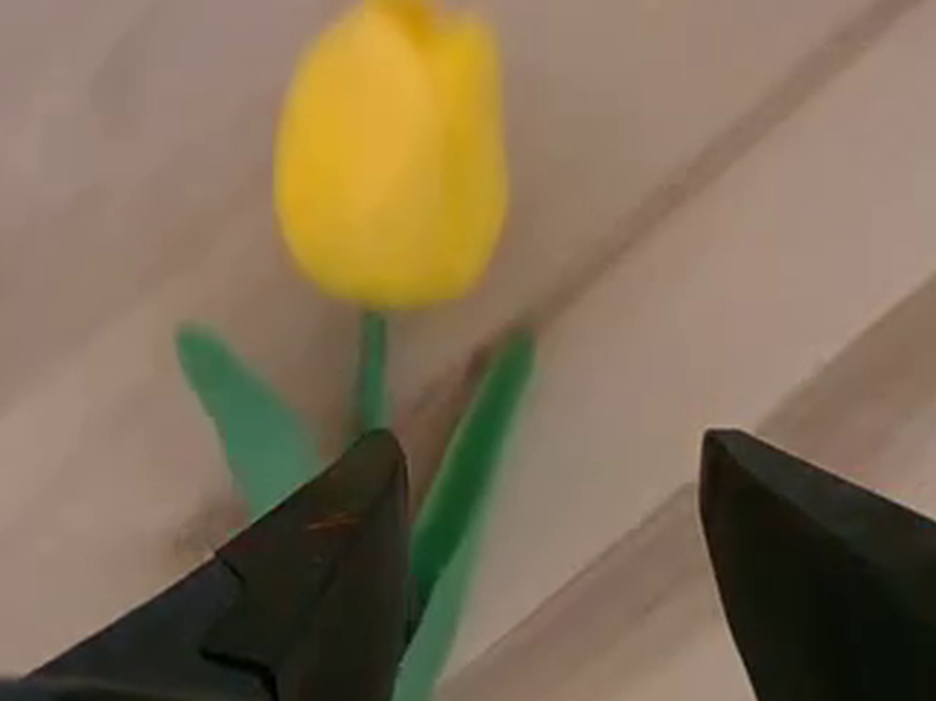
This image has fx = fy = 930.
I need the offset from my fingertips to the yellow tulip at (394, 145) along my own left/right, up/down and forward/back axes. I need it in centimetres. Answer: left 2.0 cm, up 3.4 cm, forward 3.3 cm
